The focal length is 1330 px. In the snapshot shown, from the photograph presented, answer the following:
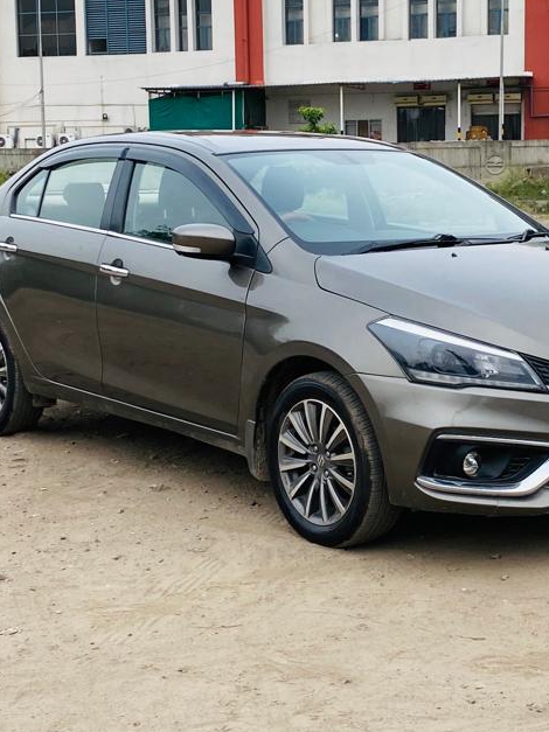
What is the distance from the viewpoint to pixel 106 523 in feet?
19.3

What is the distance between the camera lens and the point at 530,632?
442cm

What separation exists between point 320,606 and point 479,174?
2870cm

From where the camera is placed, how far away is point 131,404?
21.2 ft

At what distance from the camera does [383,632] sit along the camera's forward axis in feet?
14.7

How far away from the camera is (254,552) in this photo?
5.39 meters

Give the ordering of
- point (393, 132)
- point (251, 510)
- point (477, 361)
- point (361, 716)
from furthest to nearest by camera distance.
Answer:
1. point (393, 132)
2. point (251, 510)
3. point (477, 361)
4. point (361, 716)

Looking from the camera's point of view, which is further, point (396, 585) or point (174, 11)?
point (174, 11)

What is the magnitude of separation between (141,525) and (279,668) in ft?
5.68

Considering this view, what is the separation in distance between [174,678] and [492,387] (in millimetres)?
1592

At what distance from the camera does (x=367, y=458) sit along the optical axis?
510cm

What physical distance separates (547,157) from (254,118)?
26013 millimetres

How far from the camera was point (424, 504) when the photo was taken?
16.5ft

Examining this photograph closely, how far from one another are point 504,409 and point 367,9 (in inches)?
2017

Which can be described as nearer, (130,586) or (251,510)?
(130,586)

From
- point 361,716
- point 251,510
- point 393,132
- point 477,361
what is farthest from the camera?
point 393,132

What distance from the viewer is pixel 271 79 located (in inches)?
2178

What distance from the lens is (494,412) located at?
4874 millimetres

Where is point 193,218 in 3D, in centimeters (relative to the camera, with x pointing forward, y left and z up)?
(621, 38, 69)

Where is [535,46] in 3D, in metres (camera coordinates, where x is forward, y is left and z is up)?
(51.46, -10.32, 12.65)

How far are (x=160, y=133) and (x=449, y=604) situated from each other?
323 centimetres

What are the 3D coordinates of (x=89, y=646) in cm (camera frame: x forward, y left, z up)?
(448, 61, -93)
